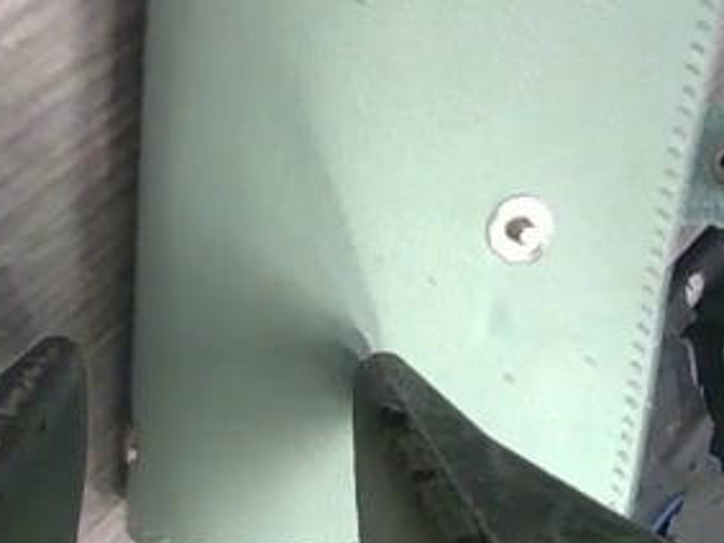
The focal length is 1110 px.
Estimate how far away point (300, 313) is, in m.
0.150
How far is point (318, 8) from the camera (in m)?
0.136
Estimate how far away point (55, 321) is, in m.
0.154
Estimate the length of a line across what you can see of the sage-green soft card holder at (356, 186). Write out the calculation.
True size ≈ 7.4 cm
Edge pixels: (143, 175), (677, 205)
Size in the image = √((677 - 143)² + (205 - 175)²) = 535 px
